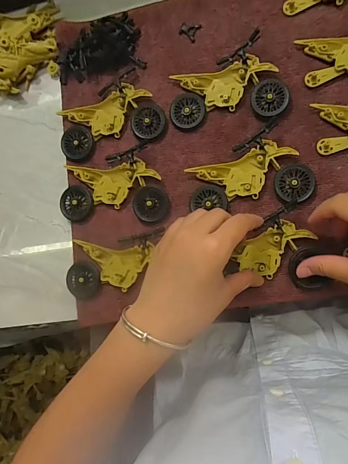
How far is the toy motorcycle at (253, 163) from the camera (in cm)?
31.6
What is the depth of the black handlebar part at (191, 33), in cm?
34.6
